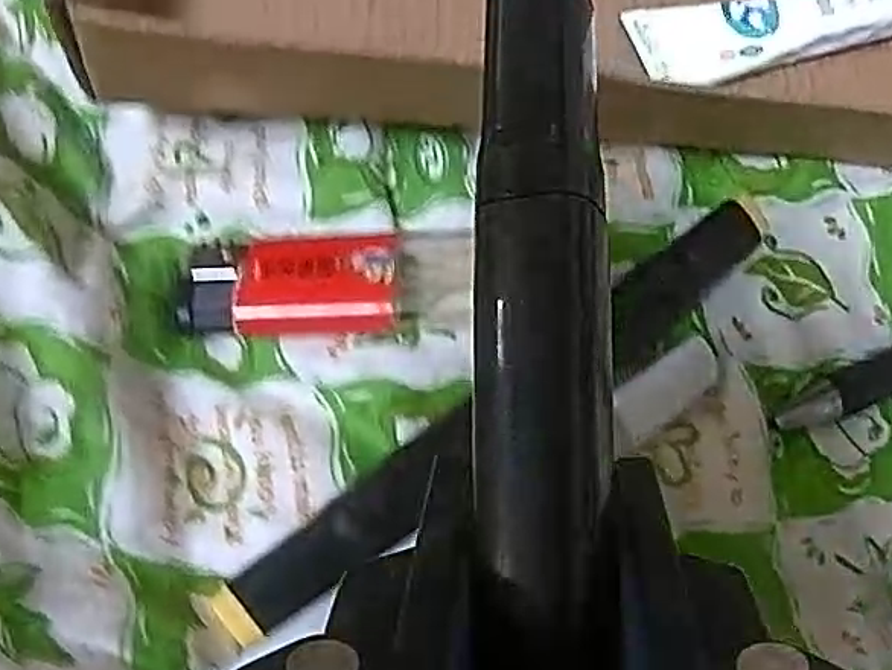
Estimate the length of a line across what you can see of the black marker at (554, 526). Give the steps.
Actual size: about 1.5 cm
Opposite edges: (472, 526), (608, 526)
Size in the image = 608 - 472 = 136 px
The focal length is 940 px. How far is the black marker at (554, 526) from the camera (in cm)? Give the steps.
Distance from the camera = focal length * actual size / size in the image = 940 * 1.5 / 136 = 10.4 cm
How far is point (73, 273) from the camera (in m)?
0.17
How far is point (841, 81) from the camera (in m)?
0.23
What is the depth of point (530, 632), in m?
0.09
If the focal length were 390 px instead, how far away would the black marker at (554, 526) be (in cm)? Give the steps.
Distance from the camera = focal length * actual size / size in the image = 390 * 1.5 / 136 = 4.3 cm
